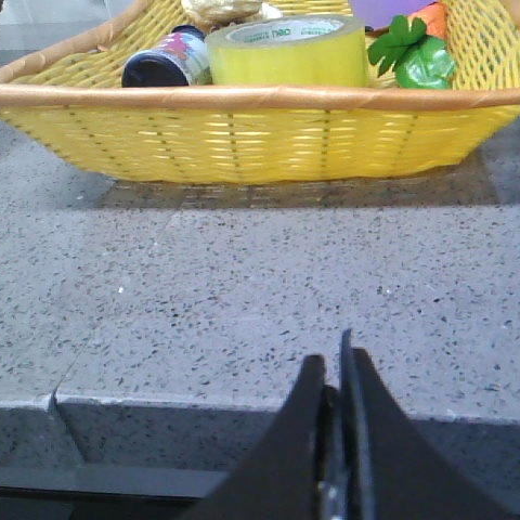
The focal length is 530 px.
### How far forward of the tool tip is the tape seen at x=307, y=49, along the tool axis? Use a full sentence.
Moving straight along its axis, the tool tip reaches the level of the tape seen at x=307, y=49 after 25.5 cm.

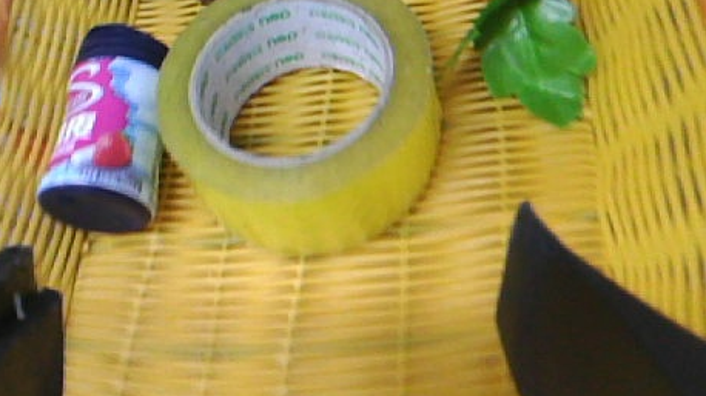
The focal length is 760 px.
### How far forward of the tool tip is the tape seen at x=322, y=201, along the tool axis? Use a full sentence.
Moving straight along its axis, the tool tip reaches the level of the tape seen at x=322, y=201 after 14.0 cm.

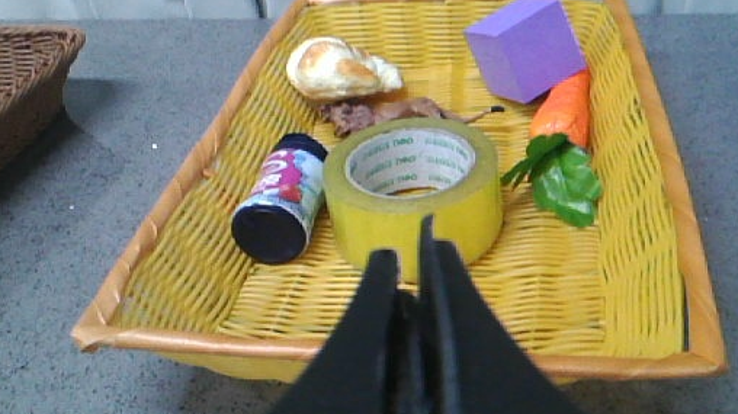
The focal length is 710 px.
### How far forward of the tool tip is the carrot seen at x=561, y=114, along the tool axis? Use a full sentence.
Moving straight along its axis, the tool tip reaches the level of the carrot seen at x=561, y=114 after 36.7 cm.

